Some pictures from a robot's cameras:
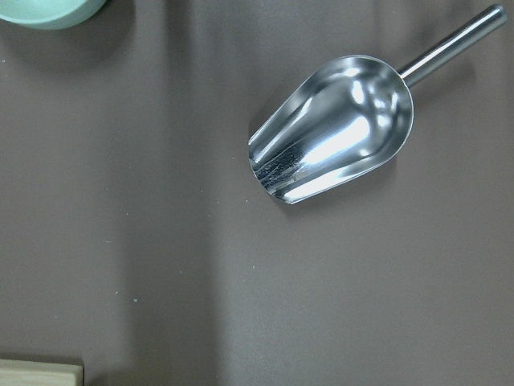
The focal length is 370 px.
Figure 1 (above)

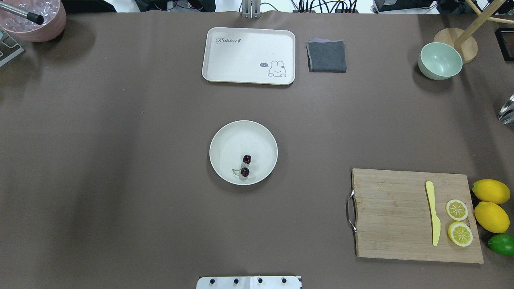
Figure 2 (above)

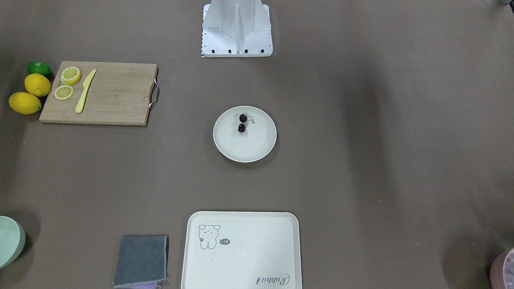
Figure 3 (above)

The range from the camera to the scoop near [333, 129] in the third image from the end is 32.8 centimetres.
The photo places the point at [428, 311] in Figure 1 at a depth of 35.3 centimetres.
